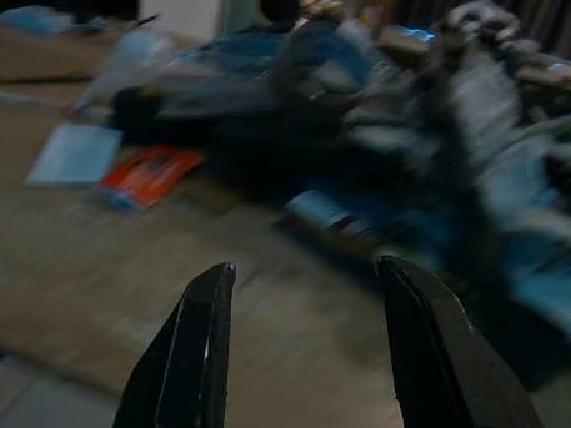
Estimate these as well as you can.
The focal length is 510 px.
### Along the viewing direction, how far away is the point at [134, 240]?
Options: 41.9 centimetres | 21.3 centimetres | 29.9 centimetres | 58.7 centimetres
29.9 centimetres

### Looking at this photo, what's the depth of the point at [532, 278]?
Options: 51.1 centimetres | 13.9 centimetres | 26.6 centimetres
26.6 centimetres

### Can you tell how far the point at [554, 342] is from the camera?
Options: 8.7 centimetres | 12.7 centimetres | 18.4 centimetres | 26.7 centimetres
26.7 centimetres

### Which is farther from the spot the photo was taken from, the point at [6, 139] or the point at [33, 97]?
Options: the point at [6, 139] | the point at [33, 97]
the point at [33, 97]

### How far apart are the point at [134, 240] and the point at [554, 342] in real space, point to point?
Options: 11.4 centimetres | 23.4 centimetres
23.4 centimetres

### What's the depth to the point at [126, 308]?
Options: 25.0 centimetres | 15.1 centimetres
25.0 centimetres

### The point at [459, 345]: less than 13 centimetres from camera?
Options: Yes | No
Yes

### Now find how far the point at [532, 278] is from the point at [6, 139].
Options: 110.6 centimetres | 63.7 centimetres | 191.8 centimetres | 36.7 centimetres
36.7 centimetres

